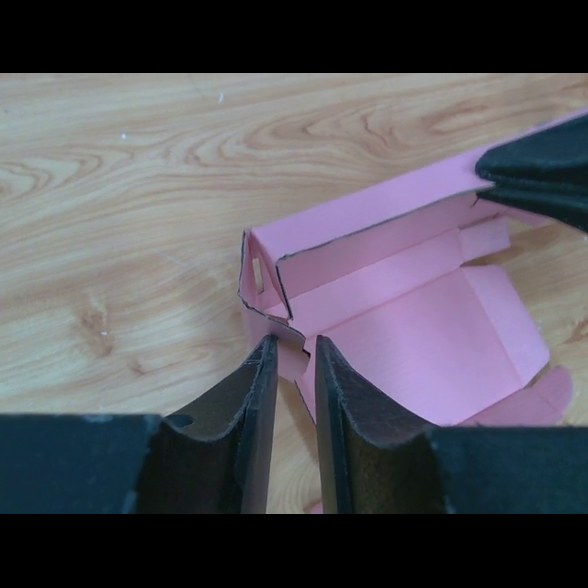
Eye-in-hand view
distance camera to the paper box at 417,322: 8.8 inches.
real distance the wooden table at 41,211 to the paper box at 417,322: 8.7 inches.
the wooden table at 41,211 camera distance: 8.8 inches.
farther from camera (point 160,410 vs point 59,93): Point 59,93.
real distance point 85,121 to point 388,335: 8.6 inches.
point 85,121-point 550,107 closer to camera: Point 85,121.
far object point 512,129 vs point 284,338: Point 512,129.
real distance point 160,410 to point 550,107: 12.7 inches.
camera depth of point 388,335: 8.7 inches.
